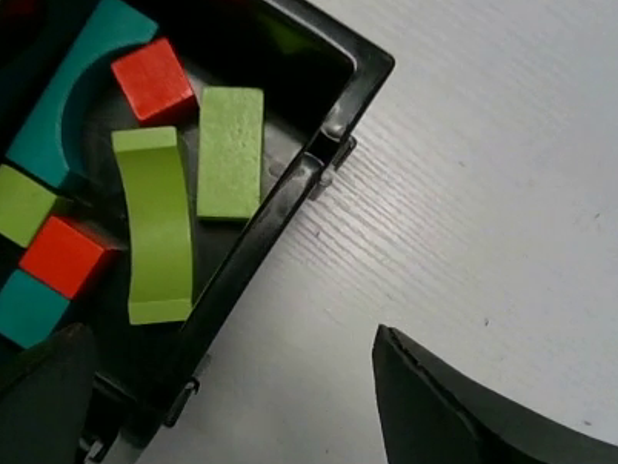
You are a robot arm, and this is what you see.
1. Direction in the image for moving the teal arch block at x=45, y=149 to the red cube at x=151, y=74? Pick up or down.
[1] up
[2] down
1
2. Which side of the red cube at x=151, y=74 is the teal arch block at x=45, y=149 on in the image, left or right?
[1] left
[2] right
1
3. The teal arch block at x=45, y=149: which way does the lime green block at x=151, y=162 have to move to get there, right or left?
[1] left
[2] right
1
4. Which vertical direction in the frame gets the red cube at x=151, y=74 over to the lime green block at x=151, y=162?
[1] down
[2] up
1
